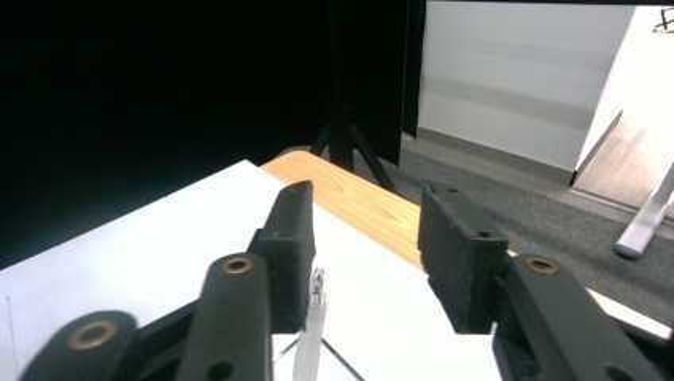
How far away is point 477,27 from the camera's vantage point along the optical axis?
1426 mm

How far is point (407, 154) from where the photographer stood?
5.818ft

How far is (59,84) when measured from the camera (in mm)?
696

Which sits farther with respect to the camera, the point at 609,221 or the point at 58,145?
the point at 609,221

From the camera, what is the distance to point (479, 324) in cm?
7.8

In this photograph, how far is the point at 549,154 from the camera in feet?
4.751

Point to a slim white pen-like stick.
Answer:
(312,334)

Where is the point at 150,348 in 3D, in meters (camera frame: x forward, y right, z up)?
(0.061, -0.033, -0.028)

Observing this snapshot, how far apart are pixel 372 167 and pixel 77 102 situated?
99.8cm

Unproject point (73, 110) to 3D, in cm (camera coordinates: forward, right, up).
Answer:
(73.0, -55.8, 17.2)

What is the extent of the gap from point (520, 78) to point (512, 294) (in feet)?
5.202

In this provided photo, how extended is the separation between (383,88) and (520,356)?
1194 mm

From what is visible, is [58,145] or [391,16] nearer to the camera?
[58,145]

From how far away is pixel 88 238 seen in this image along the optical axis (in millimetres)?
390

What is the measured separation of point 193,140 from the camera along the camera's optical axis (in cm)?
96.4

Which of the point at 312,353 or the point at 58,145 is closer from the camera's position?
the point at 312,353

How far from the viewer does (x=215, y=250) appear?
0.363 m

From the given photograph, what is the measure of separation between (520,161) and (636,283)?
2.134 feet
